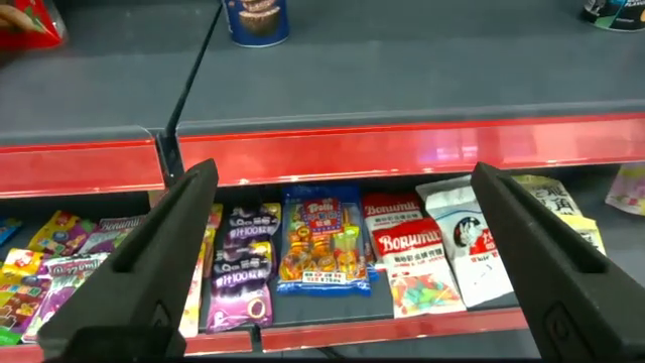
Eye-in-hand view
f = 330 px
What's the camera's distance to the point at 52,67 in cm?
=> 32.9 centimetres
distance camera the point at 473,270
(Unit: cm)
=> 59.0 centimetres
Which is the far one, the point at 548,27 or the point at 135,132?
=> the point at 548,27
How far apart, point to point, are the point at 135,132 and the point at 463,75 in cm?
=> 28.1 centimetres
